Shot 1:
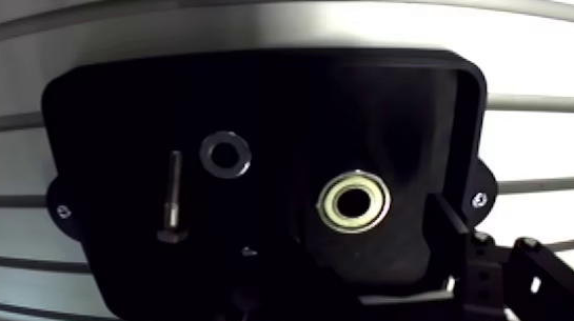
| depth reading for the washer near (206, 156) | 18.4 cm |
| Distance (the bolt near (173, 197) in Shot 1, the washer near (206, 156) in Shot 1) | 2.6 cm |
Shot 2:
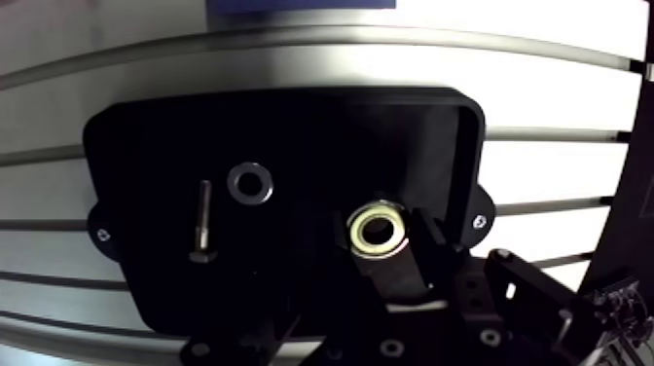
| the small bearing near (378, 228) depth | 18.4 cm |
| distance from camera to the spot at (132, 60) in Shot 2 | 16.6 cm |
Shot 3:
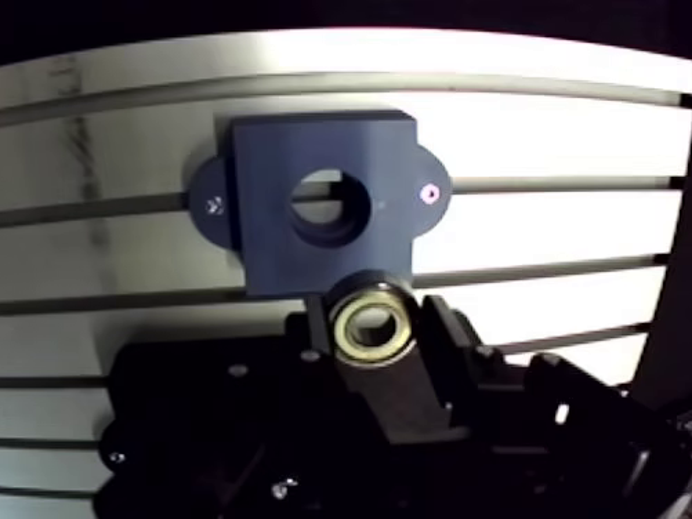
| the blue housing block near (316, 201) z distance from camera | 24.2 cm |
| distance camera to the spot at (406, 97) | 23.0 cm |
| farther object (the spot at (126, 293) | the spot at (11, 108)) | The spot at (126, 293) |
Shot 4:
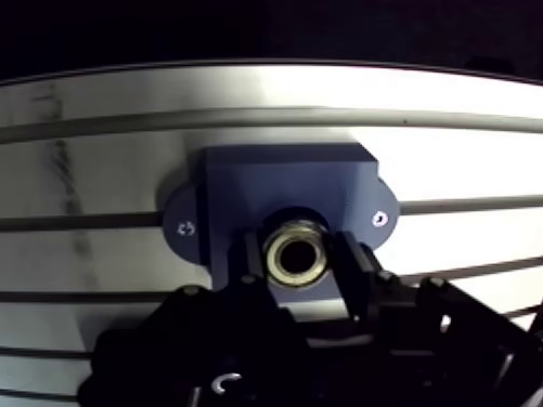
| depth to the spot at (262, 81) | 17.9 cm |
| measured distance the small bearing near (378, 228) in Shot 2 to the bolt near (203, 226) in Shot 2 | 9.0 cm |
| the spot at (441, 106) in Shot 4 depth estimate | 19.7 cm |
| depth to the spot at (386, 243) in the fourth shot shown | 22.8 cm |
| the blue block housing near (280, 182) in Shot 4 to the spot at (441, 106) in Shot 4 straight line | 9.6 cm |
